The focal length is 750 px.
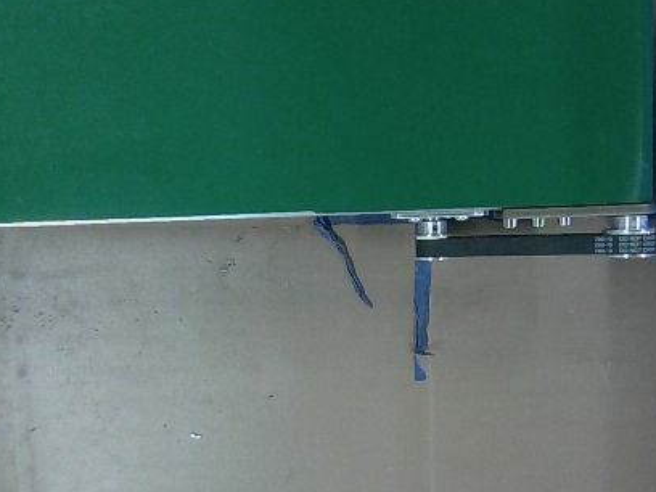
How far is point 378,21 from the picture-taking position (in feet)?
1.232

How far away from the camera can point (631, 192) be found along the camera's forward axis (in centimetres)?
37.2

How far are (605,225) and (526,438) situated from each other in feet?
0.493

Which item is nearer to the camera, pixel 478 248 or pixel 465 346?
pixel 478 248

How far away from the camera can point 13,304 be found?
0.462 metres

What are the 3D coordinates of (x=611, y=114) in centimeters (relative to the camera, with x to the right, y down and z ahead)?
(14.2, -6.6, 37.2)

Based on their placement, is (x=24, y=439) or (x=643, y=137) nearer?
(x=643, y=137)

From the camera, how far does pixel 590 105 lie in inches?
14.66

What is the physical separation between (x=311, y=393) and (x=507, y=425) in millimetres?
123

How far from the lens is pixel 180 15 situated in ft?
1.246

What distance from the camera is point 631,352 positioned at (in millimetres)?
448

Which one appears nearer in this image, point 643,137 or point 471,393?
point 643,137

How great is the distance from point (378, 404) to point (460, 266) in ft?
0.325

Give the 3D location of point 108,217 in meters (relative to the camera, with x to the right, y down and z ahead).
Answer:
(-0.110, -0.014, 0.384)

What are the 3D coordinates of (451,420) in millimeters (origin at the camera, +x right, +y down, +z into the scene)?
(76, 108, 455)

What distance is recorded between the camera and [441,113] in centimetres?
37.6

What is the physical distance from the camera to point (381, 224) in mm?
450

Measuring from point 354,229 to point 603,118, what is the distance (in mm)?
155

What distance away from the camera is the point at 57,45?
1.258ft

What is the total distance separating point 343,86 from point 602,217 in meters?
0.148

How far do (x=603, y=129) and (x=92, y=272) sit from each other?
30.2cm
